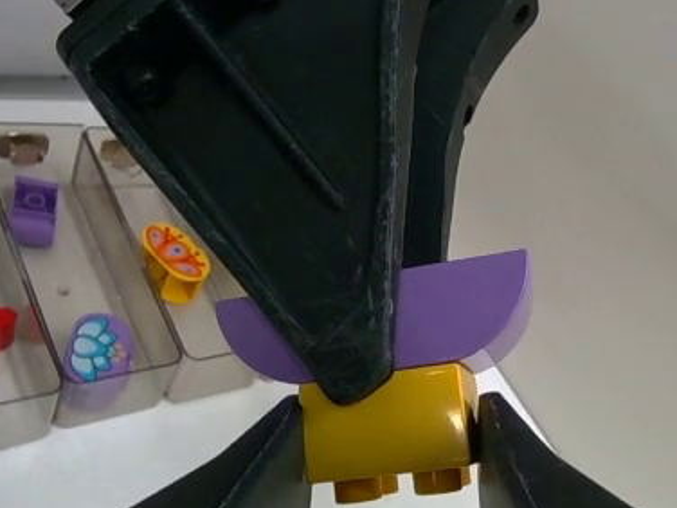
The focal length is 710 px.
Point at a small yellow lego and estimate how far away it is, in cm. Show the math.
Location: (175, 260)
Endpoints: (142, 234), (197, 289)
Span in the image = sqrt((197 - 142)**2 + (289 - 234)**2) = 78 px
Actual span ~ 6.0 cm
Distance = focal length * actual span / span in the image = 710 * 6.0 / 78 = 54.6 cm
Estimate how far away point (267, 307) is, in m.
0.13
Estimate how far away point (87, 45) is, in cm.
13.1
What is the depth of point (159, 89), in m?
0.13
